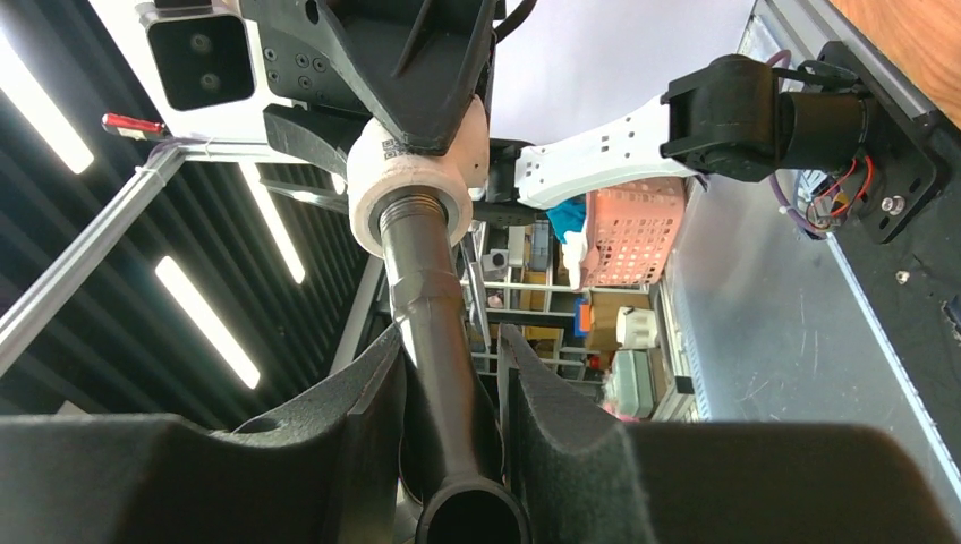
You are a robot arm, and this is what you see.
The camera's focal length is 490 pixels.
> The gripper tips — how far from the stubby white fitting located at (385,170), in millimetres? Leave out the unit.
53
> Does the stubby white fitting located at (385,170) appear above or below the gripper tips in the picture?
above
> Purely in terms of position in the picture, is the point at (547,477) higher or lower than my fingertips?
lower
